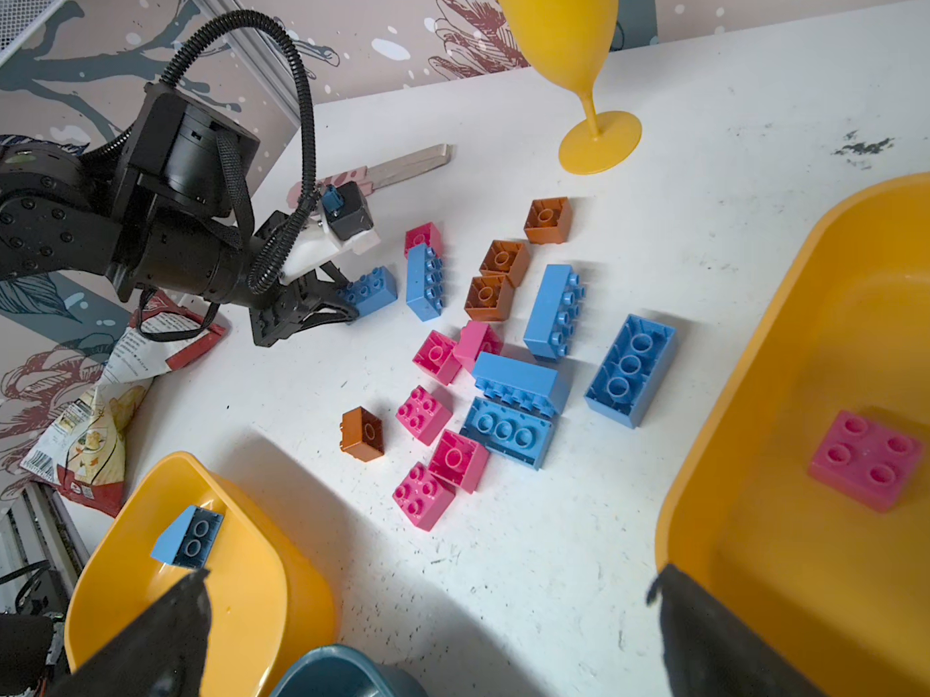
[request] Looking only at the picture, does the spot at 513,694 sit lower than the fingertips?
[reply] yes
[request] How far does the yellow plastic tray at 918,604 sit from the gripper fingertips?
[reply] 9.5 in
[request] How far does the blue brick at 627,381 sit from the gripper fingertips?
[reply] 9.0 in
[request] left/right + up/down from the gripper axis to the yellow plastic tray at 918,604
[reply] right 8.3 in, down 3.9 in
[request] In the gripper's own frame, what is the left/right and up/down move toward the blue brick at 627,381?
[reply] right 4.9 in, down 2.6 in
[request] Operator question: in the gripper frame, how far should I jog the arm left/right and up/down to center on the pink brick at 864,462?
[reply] right 8.0 in, down 2.3 in
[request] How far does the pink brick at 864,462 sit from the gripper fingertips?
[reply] 9.2 in
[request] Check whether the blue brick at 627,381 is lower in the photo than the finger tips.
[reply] no
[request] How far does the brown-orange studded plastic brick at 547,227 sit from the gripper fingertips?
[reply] 13.4 in
